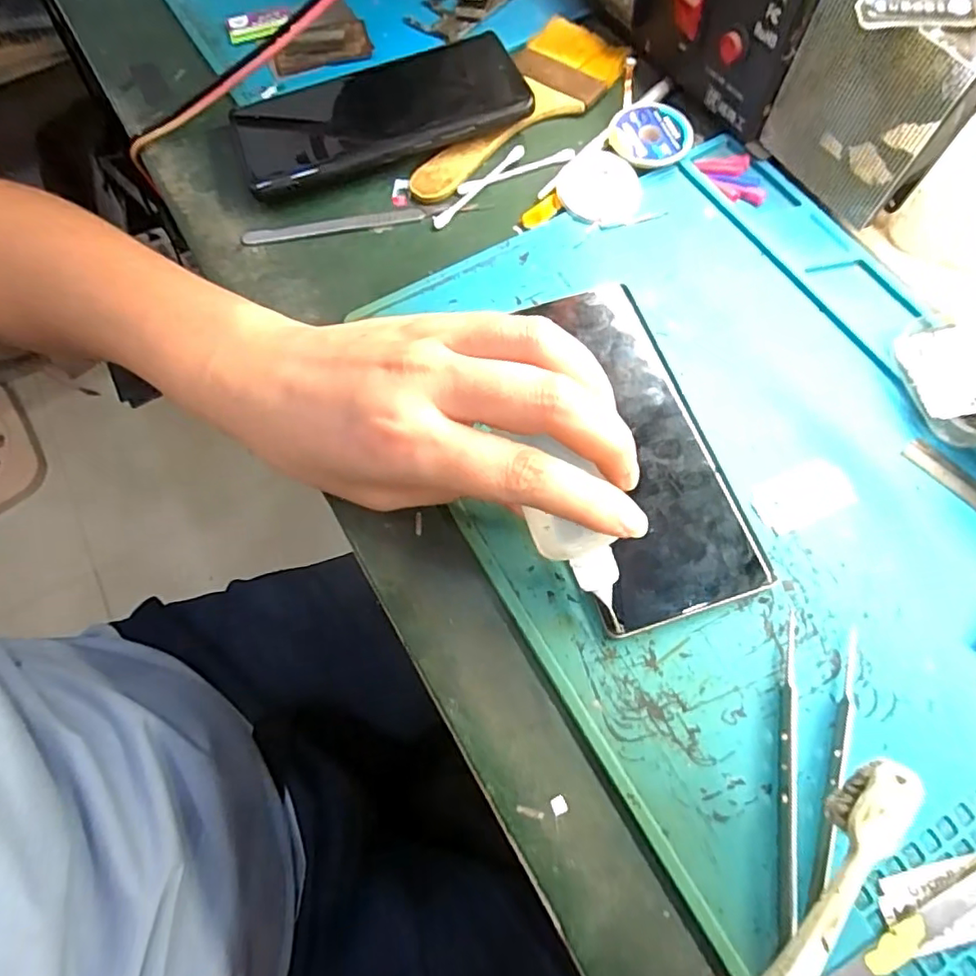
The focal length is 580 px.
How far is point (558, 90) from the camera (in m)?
0.340
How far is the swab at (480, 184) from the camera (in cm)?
32.3
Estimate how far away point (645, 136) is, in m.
0.321
